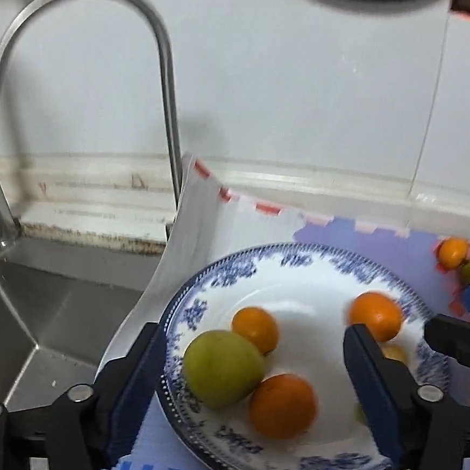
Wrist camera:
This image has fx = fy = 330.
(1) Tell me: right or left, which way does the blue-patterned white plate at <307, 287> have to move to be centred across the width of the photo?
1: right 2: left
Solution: 2: left
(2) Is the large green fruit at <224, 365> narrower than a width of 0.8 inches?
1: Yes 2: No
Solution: 2: No
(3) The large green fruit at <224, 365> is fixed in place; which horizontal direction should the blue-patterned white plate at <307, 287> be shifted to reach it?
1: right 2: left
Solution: 2: left
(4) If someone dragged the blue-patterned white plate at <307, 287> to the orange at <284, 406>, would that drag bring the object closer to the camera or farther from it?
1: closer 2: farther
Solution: 1: closer
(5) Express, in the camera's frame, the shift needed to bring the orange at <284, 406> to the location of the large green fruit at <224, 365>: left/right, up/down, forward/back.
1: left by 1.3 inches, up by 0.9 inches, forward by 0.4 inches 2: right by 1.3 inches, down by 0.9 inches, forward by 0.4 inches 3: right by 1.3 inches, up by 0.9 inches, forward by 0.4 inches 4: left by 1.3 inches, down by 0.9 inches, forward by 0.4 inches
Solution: 1: left by 1.3 inches, up by 0.9 inches, forward by 0.4 inches
